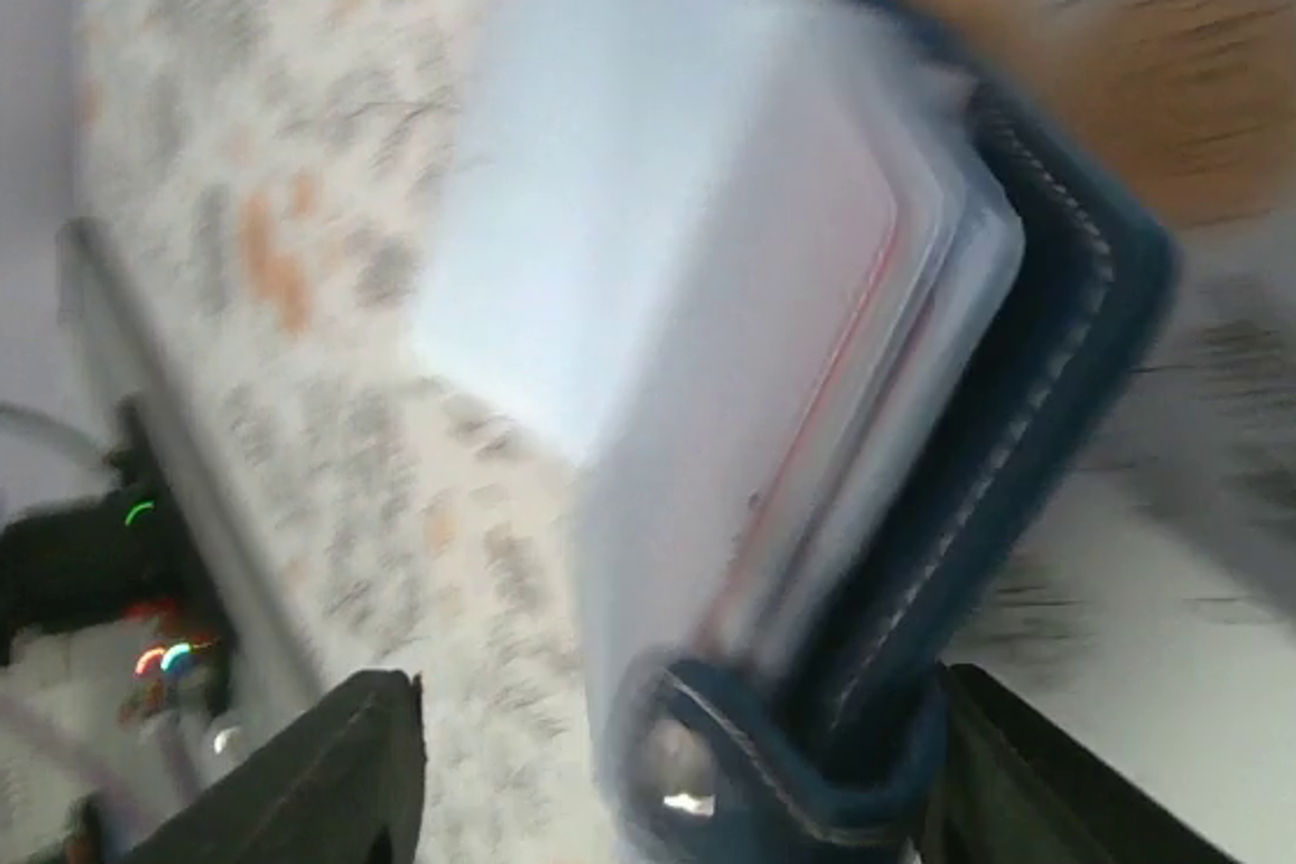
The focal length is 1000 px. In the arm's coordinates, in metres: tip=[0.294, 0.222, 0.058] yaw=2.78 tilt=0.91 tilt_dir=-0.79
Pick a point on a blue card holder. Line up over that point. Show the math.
Blue card holder: at (803, 792)
Where the gripper would land: (999, 595)
Error right in the picture ≈ 0.010 m (measured in the arm's xy plane; from this camera angle, the point appears left of the landing spot)
Error up in the picture ≈ -0.005 m
Picture right, in the arm's axes = (cos(yaw), sin(yaw)) = (cos(2.78), sin(2.78)) = (-0.935, 0.354)
Picture up, in the arm's axes = (-sin(yaw), cos(yaw)) = (-0.354, -0.935)
Move = error right × picture right + error up × picture up = 0.010 × (-0.935, 0.354) + (-0.005) × (-0.354, -0.935) = (-0.008, 0.008) m
Target = tip + move = (0.294, 0.222) + (-0.008, 0.008) = (0.286, 0.230) m
Distance to move = √((-0.008)² + 0.008²) = 0.011 m
Already lined up (within 0.02 m)? 0.011 < 0.02, so yes
